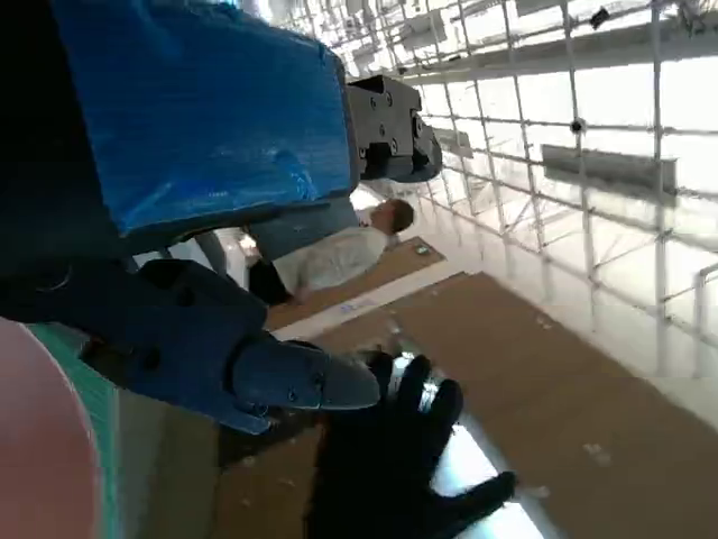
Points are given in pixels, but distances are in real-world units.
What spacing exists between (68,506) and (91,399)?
236mm

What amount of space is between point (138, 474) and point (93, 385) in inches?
69.79

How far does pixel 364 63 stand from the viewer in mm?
4719

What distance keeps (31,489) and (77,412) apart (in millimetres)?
51

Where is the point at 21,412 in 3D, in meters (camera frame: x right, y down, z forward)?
(-0.229, 0.096, 0.297)

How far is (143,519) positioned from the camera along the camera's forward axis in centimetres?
185.7

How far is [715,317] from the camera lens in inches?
96.47

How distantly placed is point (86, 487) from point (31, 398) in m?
0.073

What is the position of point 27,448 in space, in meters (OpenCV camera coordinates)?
(-0.226, 0.120, 0.298)

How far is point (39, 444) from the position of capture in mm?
302

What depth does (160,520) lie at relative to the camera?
6.499 feet

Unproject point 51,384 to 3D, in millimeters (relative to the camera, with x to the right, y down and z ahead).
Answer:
(-214, 78, 303)

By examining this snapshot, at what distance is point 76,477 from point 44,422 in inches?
1.76

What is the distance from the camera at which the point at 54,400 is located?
30.6 cm

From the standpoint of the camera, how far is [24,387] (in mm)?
296

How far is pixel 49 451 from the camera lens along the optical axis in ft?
0.995

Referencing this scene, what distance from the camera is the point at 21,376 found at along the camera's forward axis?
0.962 ft
